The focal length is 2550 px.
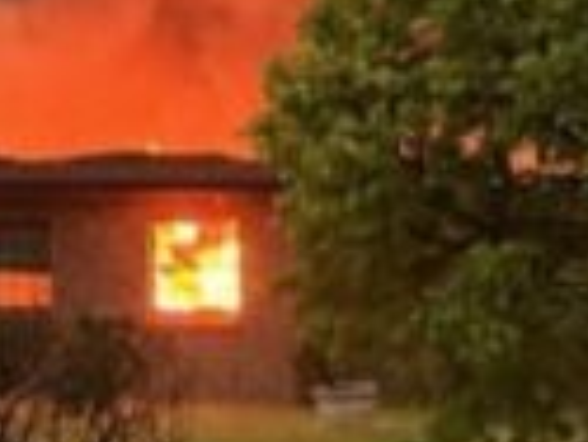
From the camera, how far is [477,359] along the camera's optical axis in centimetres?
921

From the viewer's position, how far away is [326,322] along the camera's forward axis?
10079 millimetres

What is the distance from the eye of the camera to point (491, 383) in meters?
9.77

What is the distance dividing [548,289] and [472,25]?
3.79ft

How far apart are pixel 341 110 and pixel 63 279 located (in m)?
22.4

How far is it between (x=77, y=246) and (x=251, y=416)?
14.0 ft

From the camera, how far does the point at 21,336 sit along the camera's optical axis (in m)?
7.94

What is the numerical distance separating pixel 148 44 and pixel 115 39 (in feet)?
1.81

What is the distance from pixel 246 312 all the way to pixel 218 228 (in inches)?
44.2

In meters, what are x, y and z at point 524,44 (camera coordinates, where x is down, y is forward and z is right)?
(-0.59, 8.77, 0.76)

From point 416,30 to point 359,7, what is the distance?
0.99 feet

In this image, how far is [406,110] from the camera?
909cm

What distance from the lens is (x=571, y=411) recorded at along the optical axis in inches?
401

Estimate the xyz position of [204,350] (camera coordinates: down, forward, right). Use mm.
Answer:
(1572, 31150, -1092)

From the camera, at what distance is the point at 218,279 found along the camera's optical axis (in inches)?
1238

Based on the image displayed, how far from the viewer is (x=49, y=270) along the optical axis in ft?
104

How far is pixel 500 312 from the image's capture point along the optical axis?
9165 mm

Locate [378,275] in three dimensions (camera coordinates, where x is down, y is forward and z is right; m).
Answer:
(0.21, 9.85, 0.31)
